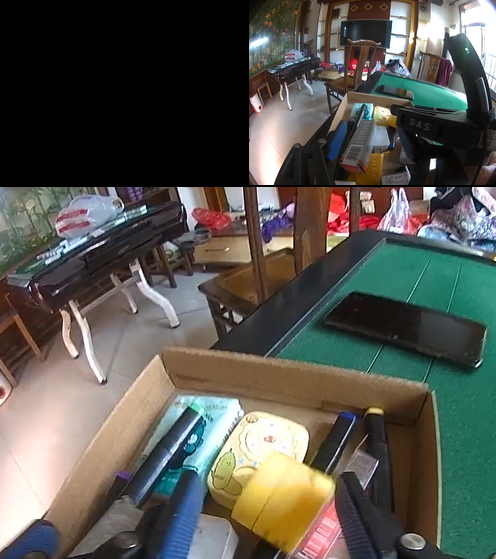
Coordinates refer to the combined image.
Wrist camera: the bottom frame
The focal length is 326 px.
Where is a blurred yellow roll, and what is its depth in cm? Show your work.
Position in the image: (281, 505)
Edges: (258, 536), (306, 464)
Apparent span = sqrt((306 - 258)^2 + (536 - 464)^2) = 87 px
Physical span ≈ 4.1 cm
Distance from the camera = focal length * physical span / apparent span = 326 * 4.1 / 87 = 15.4 cm
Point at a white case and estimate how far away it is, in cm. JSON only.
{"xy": [204, 558], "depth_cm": 13.9}
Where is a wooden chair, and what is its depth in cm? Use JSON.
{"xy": [302, 194], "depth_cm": 66.2}
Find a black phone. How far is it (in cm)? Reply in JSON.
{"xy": [405, 329], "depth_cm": 27.5}
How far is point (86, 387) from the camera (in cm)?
163.7
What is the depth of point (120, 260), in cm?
127.1
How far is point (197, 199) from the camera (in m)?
2.385
